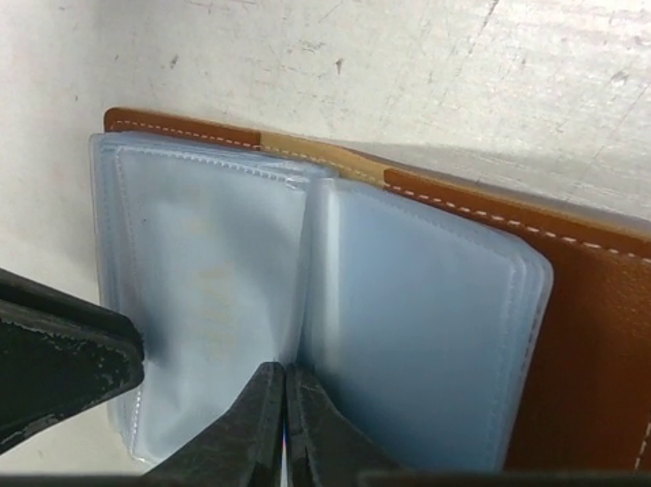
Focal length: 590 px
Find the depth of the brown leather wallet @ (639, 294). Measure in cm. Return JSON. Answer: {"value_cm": 10}
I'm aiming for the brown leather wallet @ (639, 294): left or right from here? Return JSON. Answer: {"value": "right"}
